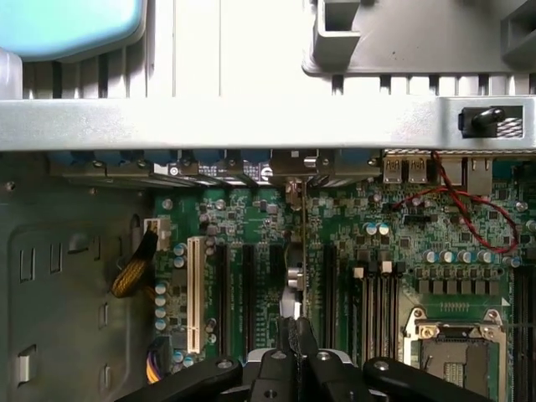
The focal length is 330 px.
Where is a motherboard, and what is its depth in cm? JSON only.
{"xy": [399, 282], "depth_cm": 25.1}
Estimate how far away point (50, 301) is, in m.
0.154
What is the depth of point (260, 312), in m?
0.257
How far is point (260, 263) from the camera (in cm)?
25.7
